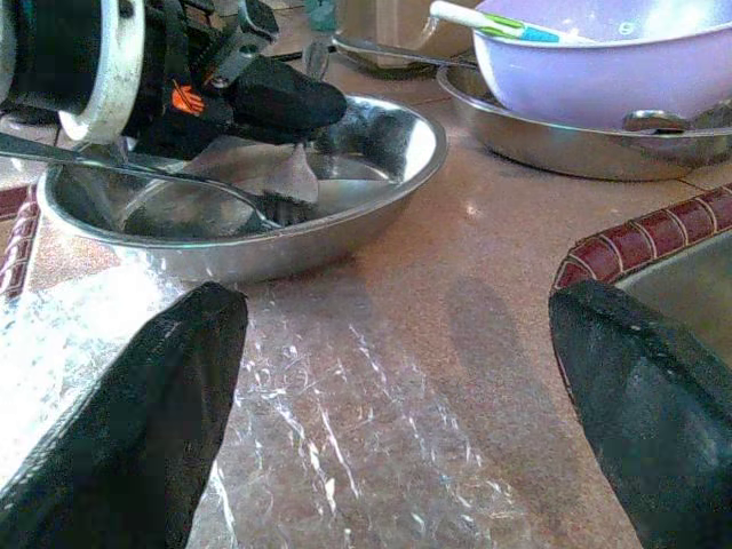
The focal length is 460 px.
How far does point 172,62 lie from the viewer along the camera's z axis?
0.153 metres

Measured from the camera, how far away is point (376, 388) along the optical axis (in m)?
0.133

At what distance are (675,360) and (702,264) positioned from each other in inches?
6.96

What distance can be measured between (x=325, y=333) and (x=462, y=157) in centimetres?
14.7

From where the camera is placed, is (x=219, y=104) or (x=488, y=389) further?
(x=219, y=104)

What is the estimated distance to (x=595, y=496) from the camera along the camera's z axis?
0.104m

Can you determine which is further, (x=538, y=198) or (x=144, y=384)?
(x=538, y=198)

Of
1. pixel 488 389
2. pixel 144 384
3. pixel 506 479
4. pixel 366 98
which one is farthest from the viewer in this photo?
pixel 366 98

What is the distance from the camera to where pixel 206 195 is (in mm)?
230

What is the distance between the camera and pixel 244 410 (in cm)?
13.0

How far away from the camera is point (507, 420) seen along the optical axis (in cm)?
12.2

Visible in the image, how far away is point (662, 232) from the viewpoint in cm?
19.3

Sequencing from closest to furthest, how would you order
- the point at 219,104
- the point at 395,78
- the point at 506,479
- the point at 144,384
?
the point at 144,384 → the point at 506,479 → the point at 219,104 → the point at 395,78

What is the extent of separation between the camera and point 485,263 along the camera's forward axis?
0.580 feet

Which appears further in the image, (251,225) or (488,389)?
(251,225)

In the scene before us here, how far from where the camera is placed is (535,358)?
0.452ft

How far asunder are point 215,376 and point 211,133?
0.393 feet

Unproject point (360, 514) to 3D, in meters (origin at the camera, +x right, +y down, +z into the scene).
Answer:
(-0.001, 0.056, 0.105)

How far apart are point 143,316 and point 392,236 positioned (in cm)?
10.1

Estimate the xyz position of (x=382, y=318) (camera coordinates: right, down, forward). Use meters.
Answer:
(0.005, 0.017, 0.156)

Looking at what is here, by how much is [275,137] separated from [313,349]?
0.110 meters

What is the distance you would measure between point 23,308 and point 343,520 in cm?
14.9

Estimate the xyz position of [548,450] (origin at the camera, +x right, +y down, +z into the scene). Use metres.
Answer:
(0.045, 0.045, 0.114)
